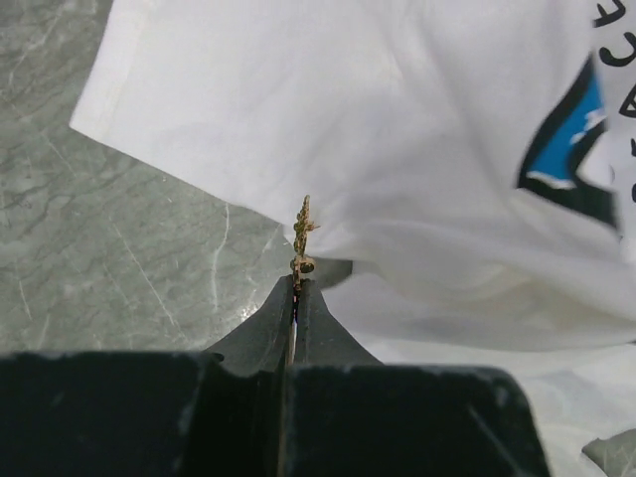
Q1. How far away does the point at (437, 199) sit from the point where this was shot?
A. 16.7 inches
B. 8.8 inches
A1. B. 8.8 inches

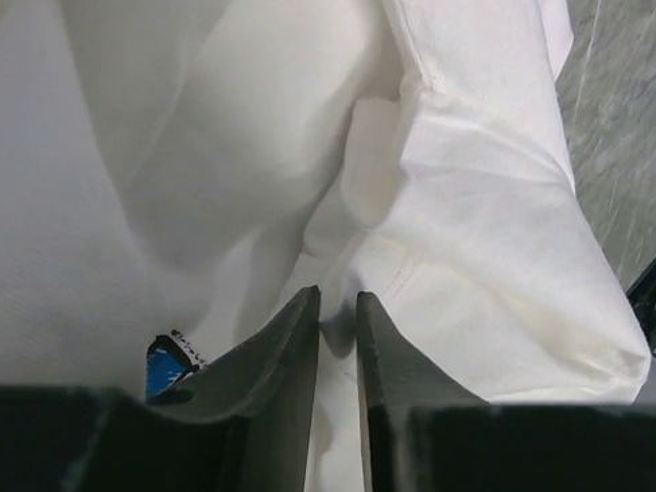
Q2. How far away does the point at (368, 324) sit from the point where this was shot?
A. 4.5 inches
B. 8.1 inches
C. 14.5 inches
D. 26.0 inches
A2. A. 4.5 inches

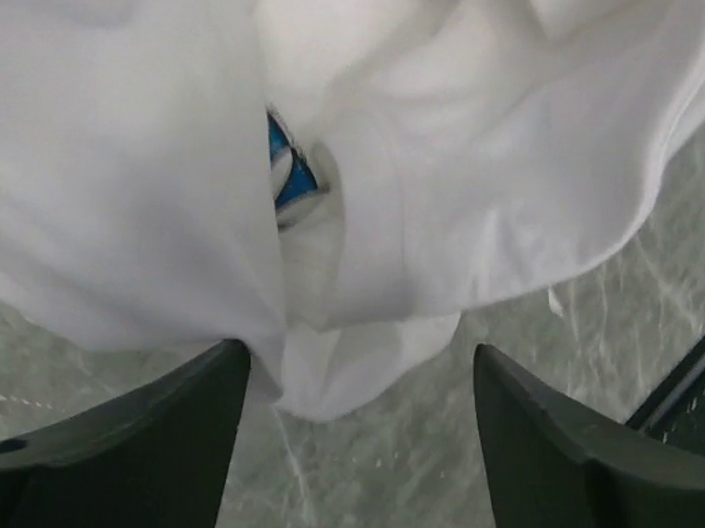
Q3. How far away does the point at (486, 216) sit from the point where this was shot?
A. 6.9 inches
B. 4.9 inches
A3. A. 6.9 inches

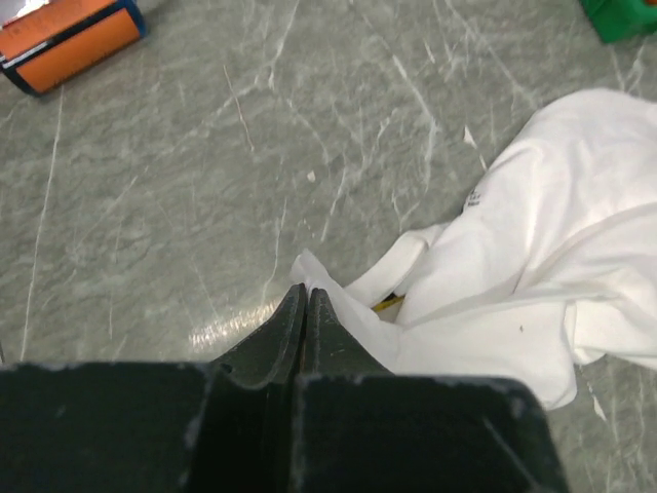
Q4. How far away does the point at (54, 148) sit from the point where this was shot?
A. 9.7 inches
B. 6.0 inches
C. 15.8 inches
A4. C. 15.8 inches

